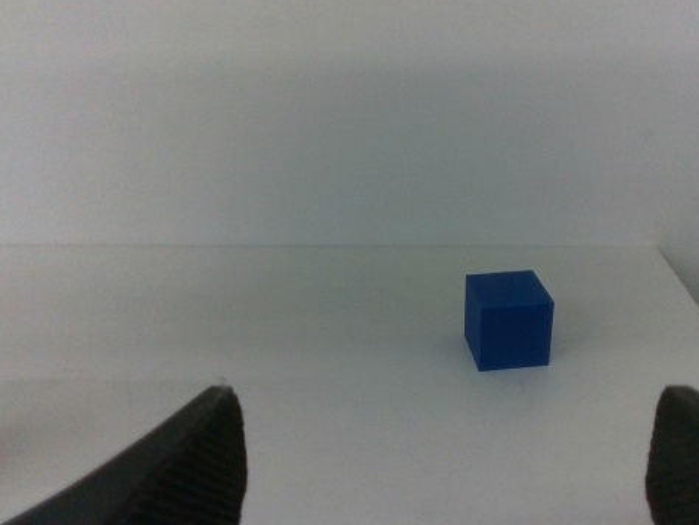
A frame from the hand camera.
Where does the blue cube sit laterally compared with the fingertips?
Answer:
2.3 in to the right or so.
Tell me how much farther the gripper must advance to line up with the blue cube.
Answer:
That'd be 12.0 in.
